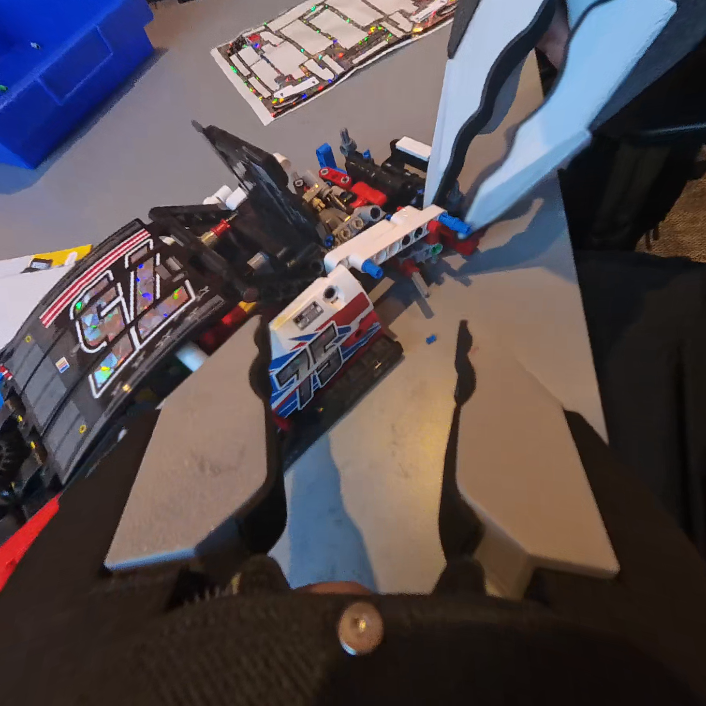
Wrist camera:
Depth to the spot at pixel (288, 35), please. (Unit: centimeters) That's 37.2cm.
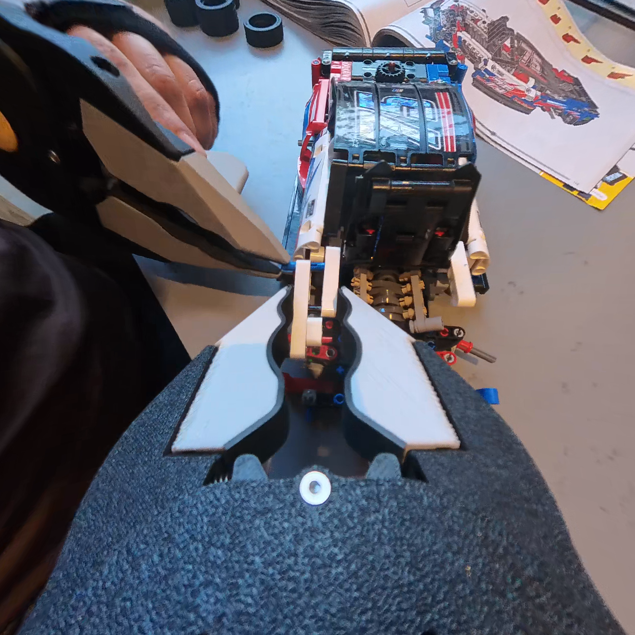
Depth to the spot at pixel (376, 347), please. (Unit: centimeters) That's 9.4cm.
